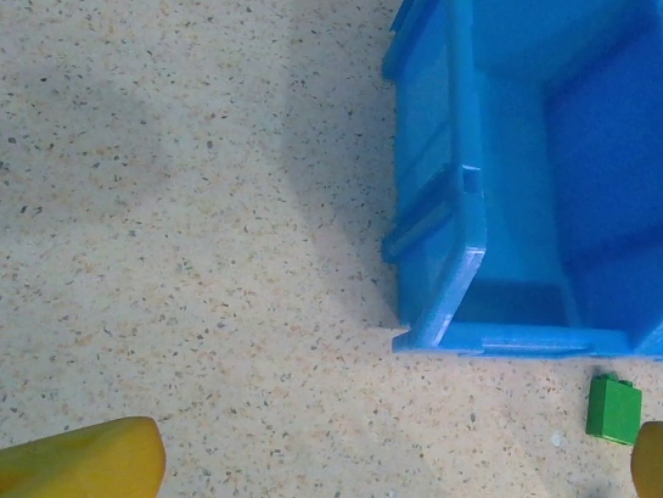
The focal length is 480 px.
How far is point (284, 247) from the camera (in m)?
0.284
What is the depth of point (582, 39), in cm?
32.9
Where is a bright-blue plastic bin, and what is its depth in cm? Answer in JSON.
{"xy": [563, 227], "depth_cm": 35.3}
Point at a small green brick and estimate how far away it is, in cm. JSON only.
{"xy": [614, 401], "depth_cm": 32.0}
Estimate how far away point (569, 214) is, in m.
0.347
